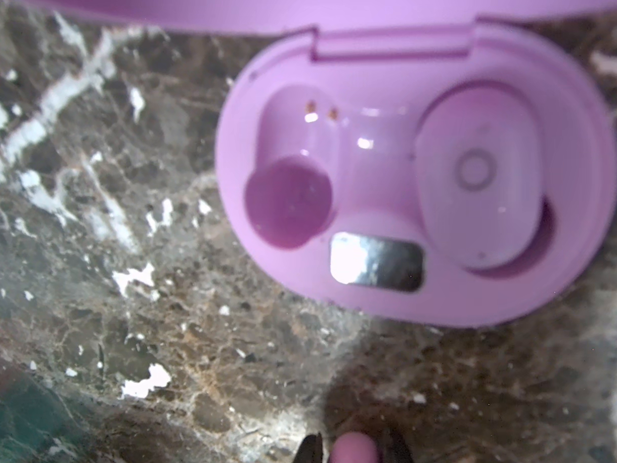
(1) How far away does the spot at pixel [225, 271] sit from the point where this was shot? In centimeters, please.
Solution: Around 9.4 centimeters
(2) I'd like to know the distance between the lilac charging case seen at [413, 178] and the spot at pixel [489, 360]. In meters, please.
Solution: Around 0.047 meters
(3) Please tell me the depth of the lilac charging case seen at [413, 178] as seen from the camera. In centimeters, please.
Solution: Around 4.8 centimeters
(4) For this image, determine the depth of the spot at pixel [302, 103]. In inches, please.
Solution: Around 2.1 inches
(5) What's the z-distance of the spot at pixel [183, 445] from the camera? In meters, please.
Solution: Around 0.135 meters
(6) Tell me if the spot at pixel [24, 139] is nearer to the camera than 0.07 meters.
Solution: No
